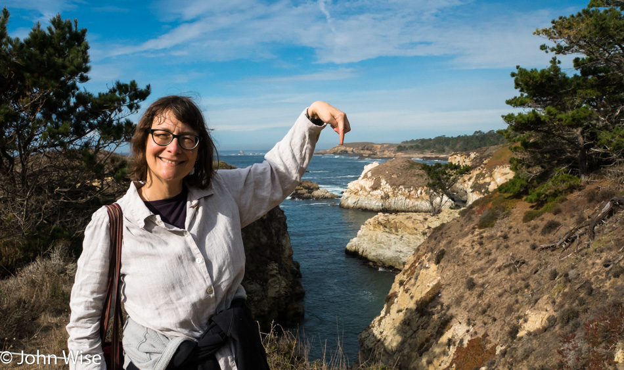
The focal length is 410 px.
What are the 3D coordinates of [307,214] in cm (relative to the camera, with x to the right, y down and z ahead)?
(-54, 372, 5138)

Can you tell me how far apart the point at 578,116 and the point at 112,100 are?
48.3 feet

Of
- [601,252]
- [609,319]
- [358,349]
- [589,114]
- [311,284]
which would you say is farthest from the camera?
[311,284]

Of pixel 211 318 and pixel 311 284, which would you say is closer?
pixel 211 318

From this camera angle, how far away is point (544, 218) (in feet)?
47.4

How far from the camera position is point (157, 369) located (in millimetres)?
1748

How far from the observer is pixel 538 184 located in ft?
54.1

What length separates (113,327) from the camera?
181 centimetres

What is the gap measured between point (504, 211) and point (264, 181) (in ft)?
54.8

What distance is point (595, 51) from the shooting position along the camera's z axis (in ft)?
44.8

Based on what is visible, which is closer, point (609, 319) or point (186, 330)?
point (186, 330)

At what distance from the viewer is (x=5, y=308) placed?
530 cm

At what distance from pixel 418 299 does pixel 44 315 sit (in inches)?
501

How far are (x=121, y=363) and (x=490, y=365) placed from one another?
10.6 meters

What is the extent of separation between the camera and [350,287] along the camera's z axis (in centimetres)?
2638

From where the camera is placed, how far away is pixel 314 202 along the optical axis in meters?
61.1

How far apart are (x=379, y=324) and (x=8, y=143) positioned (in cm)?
1353

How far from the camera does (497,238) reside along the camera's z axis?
50.4 ft

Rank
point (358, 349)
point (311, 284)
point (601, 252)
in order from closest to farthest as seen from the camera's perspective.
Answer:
point (601, 252) < point (358, 349) < point (311, 284)

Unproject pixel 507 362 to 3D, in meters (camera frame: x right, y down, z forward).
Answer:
(4.71, 4.28, 9.86)

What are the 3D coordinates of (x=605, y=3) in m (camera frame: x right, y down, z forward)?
(9.56, -5.91, 13.32)

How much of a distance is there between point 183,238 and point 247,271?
1866 centimetres
